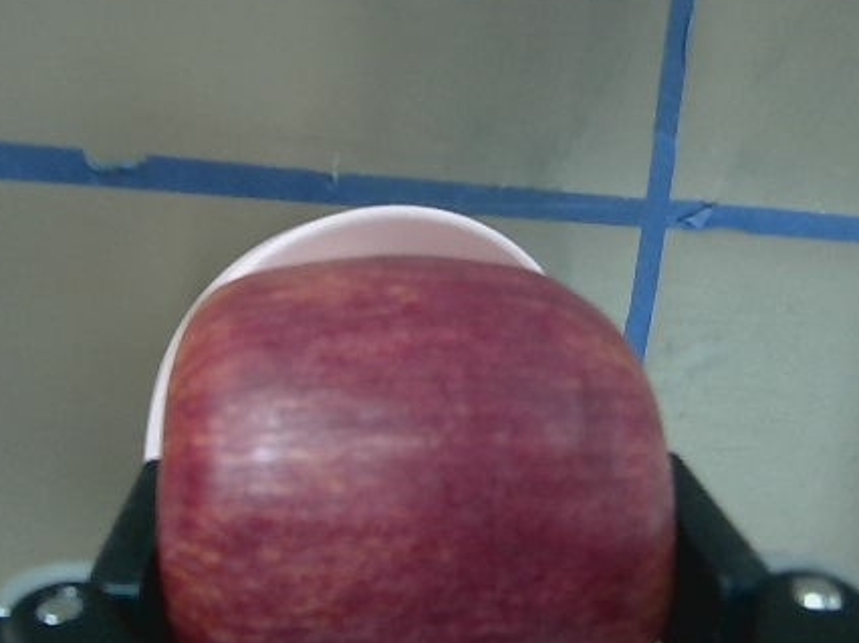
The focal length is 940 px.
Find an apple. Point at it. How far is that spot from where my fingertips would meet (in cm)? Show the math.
Where the fingertips would meet: at (409, 503), depth ~ 15.9 cm
Apple: at (416, 498), depth ~ 11.6 cm
Ahead = object depth - fingertip depth = 11.6 - 15.9 = -4.3 cm
Right of the fingertips ~ -0.2 cm
Down from the fingertips ~ -1.1 cm
Total distance = sqrt(ahead**2 + right**2 + down**2) = sqrt((-4.3)**2 + (-0.2)**2 + (-1.1)**2) = 4.4 cm
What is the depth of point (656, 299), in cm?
32.7
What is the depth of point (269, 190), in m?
0.273
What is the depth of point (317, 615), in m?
0.114
